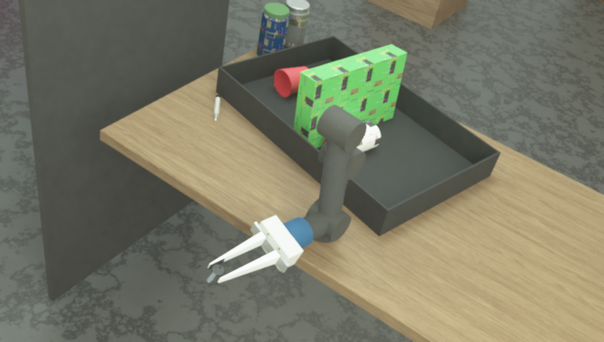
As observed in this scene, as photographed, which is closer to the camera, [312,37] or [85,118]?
[85,118]

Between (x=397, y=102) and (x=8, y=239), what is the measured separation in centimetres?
137.7

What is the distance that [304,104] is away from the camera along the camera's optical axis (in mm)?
1528

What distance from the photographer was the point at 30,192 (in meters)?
2.424

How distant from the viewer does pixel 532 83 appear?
12.211 ft

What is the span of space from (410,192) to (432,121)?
0.887 feet

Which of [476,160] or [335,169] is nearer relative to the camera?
[335,169]

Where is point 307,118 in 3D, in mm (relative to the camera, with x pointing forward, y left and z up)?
(1536, -12, 120)

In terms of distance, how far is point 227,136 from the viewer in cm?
158.7

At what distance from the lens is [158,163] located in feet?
4.821

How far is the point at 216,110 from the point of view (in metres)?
1.640

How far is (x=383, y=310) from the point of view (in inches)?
49.64

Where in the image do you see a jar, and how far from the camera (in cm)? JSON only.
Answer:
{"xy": [273, 28], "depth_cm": 181.0}

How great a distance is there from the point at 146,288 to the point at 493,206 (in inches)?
46.35

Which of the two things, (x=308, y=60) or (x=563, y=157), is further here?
(x=563, y=157)

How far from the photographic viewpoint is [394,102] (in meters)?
1.727

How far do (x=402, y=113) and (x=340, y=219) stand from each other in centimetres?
59.5

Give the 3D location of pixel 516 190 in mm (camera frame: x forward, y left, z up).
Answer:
(1619, -518, -47)

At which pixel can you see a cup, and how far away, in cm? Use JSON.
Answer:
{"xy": [288, 80], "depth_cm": 177.9}
